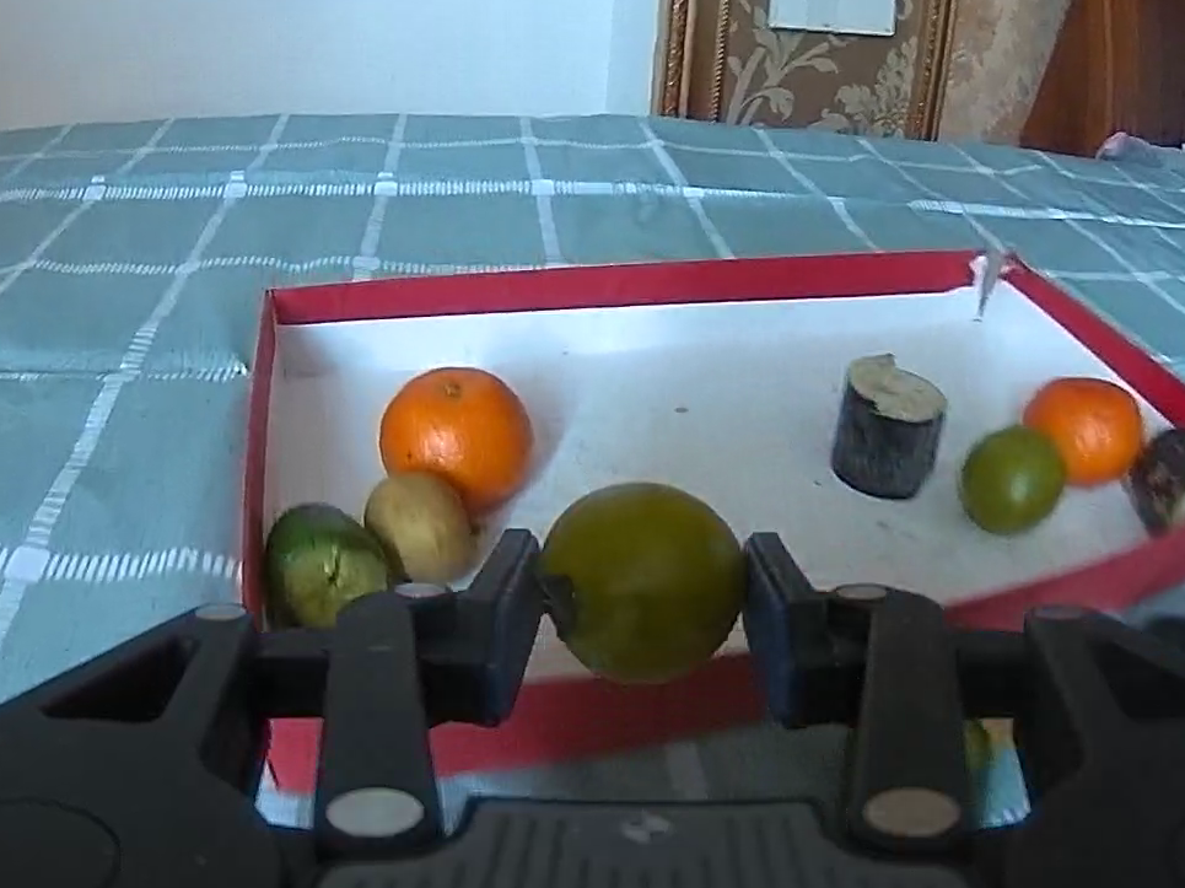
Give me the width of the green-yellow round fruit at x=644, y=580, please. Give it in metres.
Approximately 0.030 m.
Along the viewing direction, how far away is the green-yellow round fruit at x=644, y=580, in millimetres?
About 132 mm.
